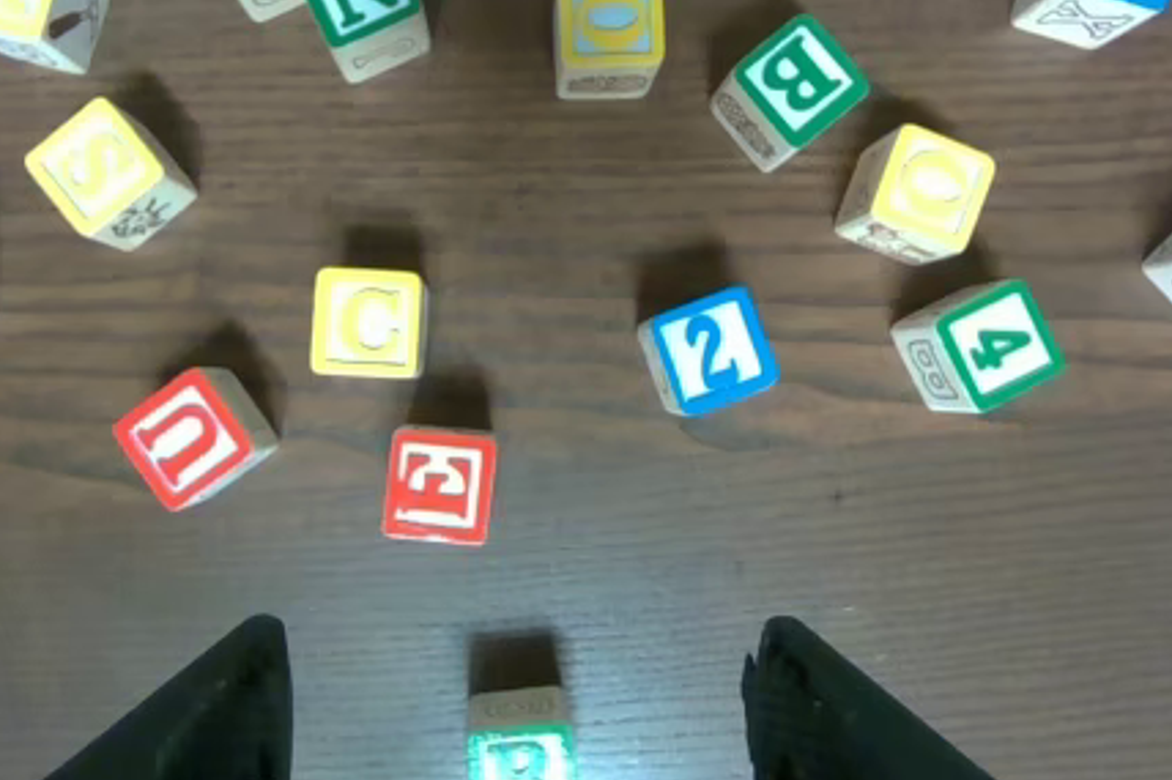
Operator: 6 centimetres of clearance, enough for the yellow block seen at (371, 302)?
a: Yes b: No
Robot: a
Operator: Estimate the distance from the camera to the yellow block seen at (371, 302).
a: 35 centimetres b: 13 centimetres c: 18 centimetres d: 25 centimetres
Robot: d
